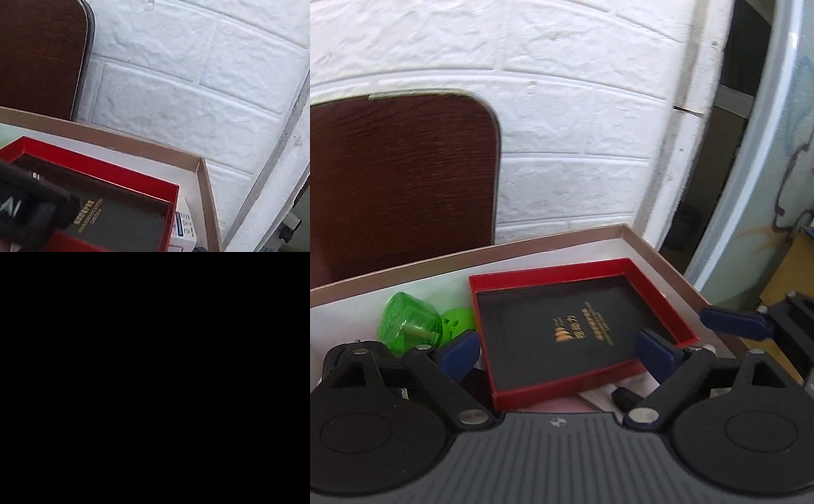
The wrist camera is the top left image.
1. From the camera's viewpoint, is the storage box at (209,207) closer in than the small white carton at (182,239)?
Nope.
2. From the camera's viewpoint, is the lid at (115,223) closer in than the point at (229,95)?
Yep.
3. What depth does the camera see the point at (128,17) at?
28.2 centimetres.
